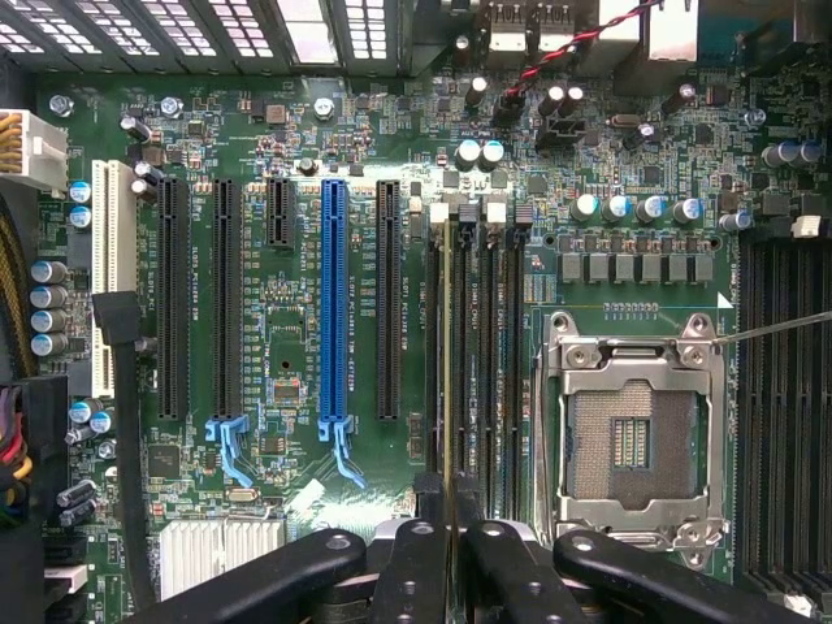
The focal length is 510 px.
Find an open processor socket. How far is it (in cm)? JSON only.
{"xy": [633, 423], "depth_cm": 20.0}
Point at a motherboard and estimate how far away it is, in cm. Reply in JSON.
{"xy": [294, 278], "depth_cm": 19.8}
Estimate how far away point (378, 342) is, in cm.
19.6
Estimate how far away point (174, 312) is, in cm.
19.3
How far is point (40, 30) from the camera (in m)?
0.167
